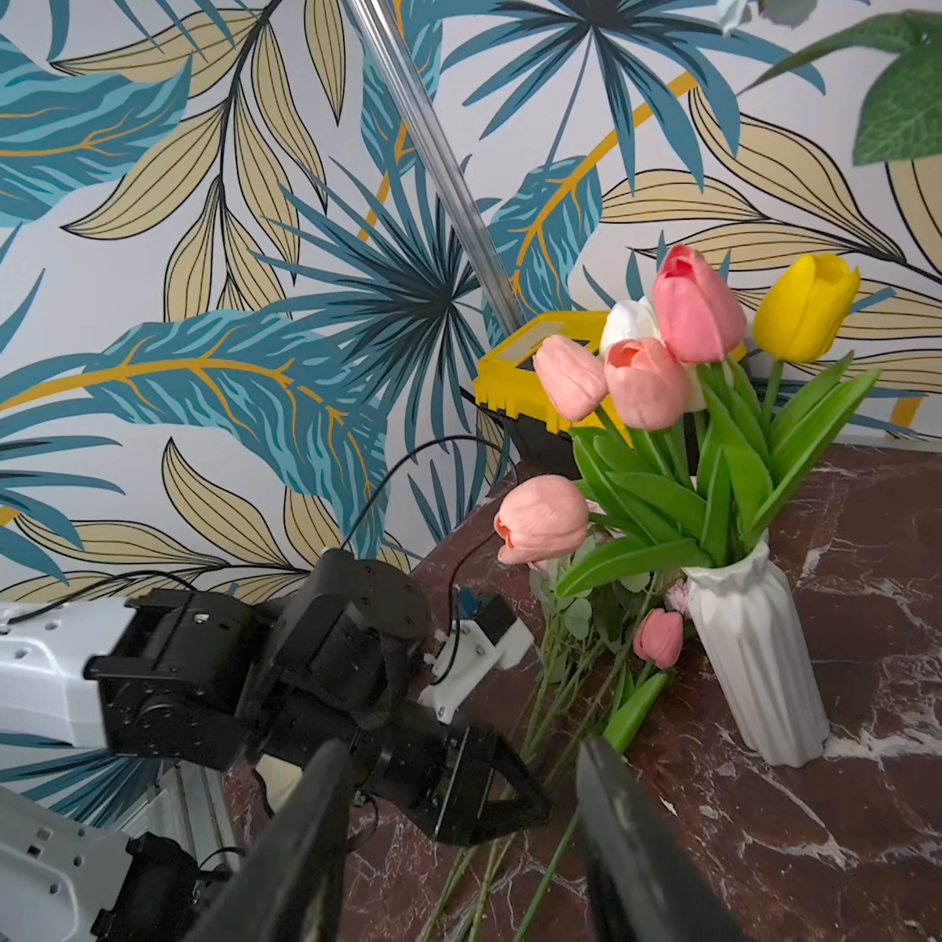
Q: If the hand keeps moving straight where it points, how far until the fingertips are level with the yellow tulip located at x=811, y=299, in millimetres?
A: It's 172 millimetres.
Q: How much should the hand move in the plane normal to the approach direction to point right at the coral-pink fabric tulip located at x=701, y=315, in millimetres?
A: You'd move 96 millimetres right and 42 millimetres up.
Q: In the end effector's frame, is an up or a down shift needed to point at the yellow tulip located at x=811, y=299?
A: The gripper should go up.
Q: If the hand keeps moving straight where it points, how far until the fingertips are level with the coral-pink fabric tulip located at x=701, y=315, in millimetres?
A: It's 155 millimetres.
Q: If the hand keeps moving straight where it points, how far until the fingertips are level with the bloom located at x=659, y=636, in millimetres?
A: It's 271 millimetres.
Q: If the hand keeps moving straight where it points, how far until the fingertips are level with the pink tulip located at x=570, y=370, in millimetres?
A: It's 200 millimetres.
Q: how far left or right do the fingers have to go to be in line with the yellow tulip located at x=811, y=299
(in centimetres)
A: That's 14.9 centimetres right.
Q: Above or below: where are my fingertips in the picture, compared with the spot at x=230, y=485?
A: The fingertips appear below the spot at x=230, y=485 in the picture.
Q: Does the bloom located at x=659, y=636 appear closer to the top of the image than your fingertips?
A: Yes.
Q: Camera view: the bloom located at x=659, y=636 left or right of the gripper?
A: Confirmed: right.
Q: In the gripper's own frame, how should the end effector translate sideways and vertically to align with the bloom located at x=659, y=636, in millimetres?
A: Shift 161 millimetres right and 226 millimetres down.
